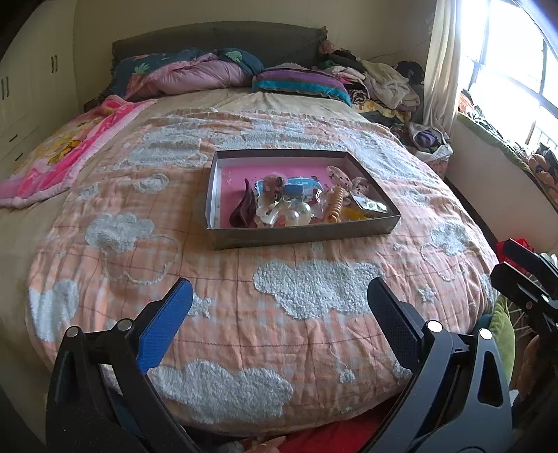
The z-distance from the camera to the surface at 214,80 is 107.3 centimeters.
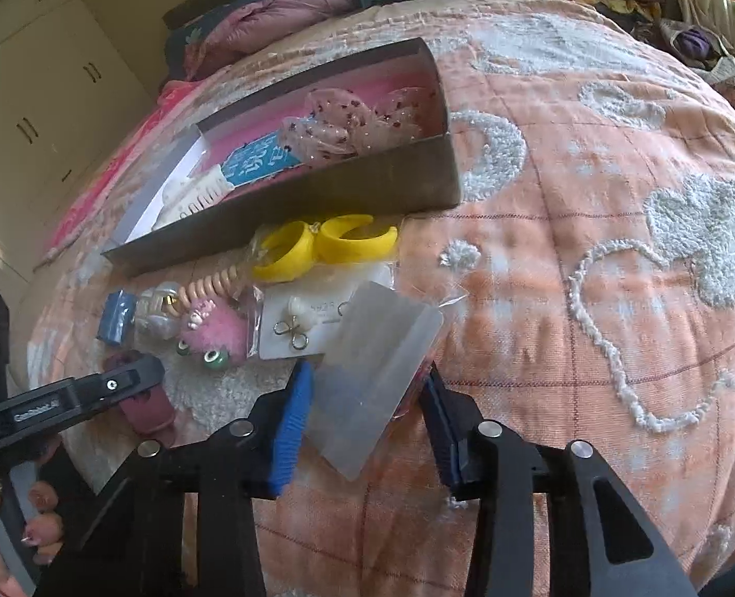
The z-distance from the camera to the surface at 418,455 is 10.5 centimeters.
